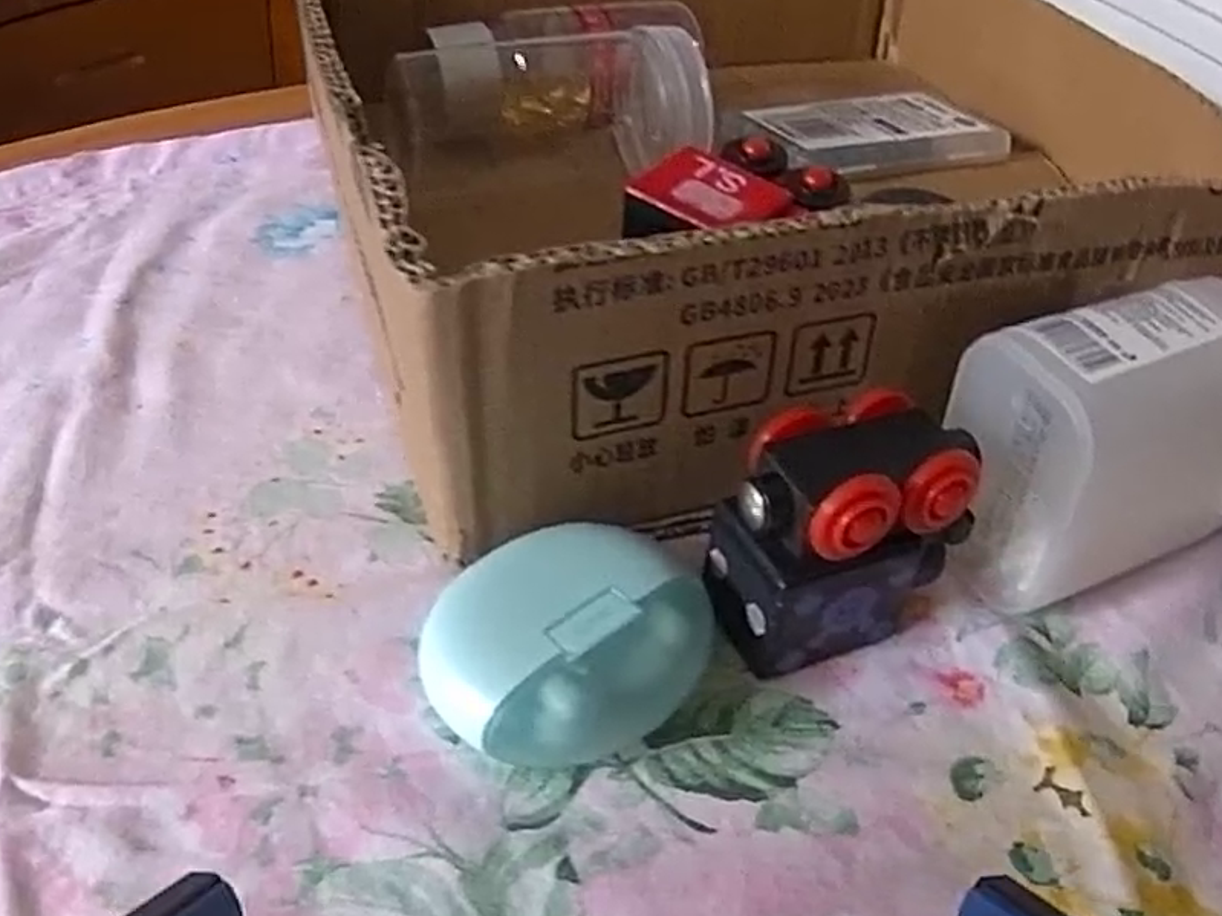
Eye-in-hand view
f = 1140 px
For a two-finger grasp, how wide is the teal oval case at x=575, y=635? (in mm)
about 55 millimetres
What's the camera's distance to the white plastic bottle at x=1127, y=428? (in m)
about 0.211 metres
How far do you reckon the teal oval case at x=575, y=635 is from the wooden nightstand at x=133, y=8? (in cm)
about 101.7 centimetres
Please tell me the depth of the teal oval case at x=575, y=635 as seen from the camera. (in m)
about 0.212 metres
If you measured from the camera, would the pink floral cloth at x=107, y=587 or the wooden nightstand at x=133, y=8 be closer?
the pink floral cloth
